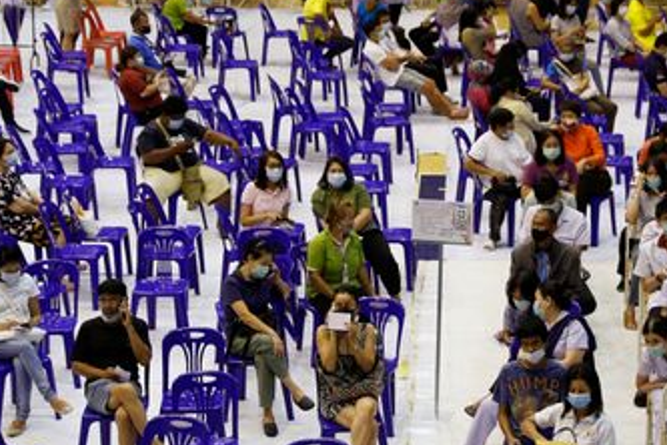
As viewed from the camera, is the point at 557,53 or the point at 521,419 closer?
the point at 521,419

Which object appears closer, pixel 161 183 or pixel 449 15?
pixel 161 183

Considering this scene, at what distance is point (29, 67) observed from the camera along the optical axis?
958 inches

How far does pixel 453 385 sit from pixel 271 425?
4.99 feet

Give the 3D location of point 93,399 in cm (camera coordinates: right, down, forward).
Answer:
(-145, 107, 1240)

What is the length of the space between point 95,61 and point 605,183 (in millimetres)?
9894

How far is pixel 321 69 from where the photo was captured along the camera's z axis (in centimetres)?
2124

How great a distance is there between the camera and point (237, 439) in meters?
12.8

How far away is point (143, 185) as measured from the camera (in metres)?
16.2

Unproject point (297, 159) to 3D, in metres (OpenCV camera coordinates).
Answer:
(-0.35, -0.61, 19.55)

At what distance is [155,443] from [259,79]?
36.4ft

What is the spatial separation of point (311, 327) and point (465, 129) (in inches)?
241

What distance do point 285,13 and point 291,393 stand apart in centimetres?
1515

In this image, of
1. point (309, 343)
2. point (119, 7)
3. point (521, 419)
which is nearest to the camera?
point (521, 419)

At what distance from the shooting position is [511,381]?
1168 cm

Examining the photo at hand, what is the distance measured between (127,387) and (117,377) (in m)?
0.26

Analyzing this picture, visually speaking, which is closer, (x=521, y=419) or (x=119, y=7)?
(x=521, y=419)

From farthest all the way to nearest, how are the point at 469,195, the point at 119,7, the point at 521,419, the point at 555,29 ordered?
1. the point at 119,7
2. the point at 555,29
3. the point at 469,195
4. the point at 521,419

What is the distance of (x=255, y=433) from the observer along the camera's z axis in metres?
13.3

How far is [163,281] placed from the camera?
1479 cm

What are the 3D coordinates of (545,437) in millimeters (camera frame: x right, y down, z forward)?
(1180, 1196, 11282)

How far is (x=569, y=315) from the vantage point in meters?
12.5

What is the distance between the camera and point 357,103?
22.4 meters
